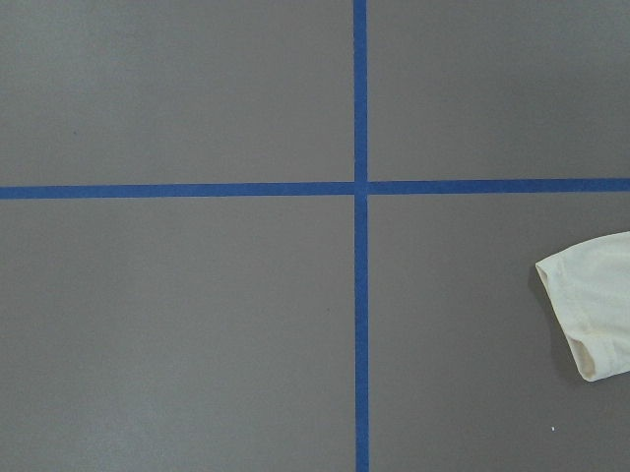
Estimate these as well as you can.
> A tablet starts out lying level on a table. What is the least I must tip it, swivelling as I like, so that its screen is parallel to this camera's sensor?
4 deg.
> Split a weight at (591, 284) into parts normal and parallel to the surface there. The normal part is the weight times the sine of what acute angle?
89 deg.
